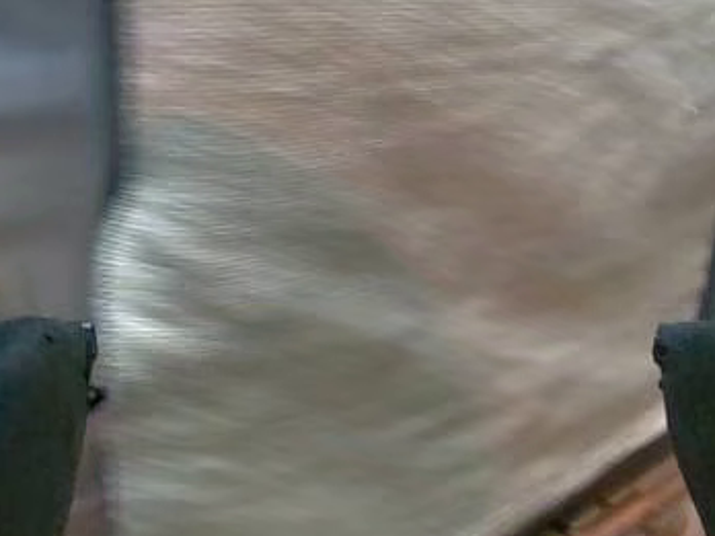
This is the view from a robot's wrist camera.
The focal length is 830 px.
<question>How far apart are the cloth near (x=420, y=192) and the point at (x=695, y=152) in real space, point to point?</question>
<answer>approx. 17.3 centimetres</answer>
<question>How far apart are the point at (x=313, y=163) and the point at (x=588, y=354) in real space, point to point?</question>
<answer>approx. 19.2 centimetres</answer>
<question>How far apart are the point at (x=543, y=341) and the point at (x=459, y=448) in real space, point to point?</question>
<answer>approx. 5.6 centimetres</answer>
